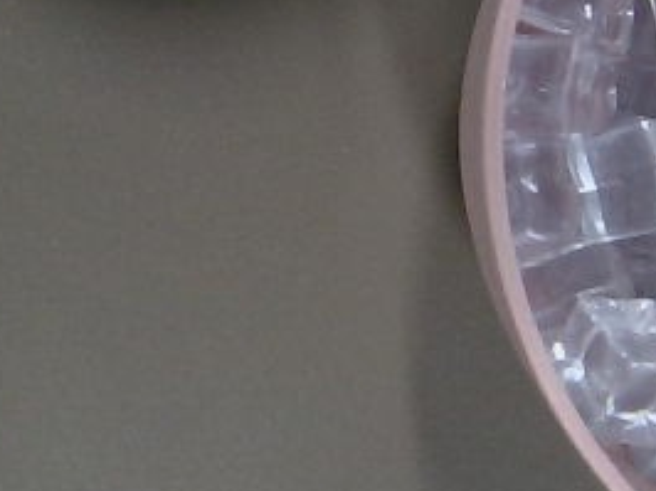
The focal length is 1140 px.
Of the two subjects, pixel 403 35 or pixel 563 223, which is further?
pixel 403 35

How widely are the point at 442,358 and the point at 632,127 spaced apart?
8.9 cm

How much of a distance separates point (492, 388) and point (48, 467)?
0.121 m

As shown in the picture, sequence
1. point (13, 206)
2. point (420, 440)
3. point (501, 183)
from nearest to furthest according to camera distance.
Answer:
point (501, 183) < point (13, 206) < point (420, 440)

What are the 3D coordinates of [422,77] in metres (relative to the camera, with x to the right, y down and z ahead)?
(0.025, -0.045, 0.310)

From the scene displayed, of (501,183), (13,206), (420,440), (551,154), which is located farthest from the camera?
(420,440)

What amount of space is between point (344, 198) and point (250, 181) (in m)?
0.026

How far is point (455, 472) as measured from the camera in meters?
0.324

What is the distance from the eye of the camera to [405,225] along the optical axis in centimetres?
31.4

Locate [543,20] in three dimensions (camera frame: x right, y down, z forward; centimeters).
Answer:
(4.7, -4.9, 25.3)

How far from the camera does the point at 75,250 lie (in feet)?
0.973

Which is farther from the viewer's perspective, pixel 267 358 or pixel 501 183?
pixel 267 358

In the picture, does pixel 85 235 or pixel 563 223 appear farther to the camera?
pixel 85 235

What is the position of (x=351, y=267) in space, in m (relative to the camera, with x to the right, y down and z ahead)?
(0.006, 0.006, 0.312)

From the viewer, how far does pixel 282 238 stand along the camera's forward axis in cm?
30.8

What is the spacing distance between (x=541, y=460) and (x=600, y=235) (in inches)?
3.49

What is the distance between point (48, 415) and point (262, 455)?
0.058m

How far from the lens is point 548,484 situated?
330 mm

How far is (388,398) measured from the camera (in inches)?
12.52

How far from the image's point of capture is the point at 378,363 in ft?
1.039

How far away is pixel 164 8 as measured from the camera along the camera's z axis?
29.4cm

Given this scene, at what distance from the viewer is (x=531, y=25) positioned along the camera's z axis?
0.252m

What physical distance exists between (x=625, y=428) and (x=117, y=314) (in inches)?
4.97
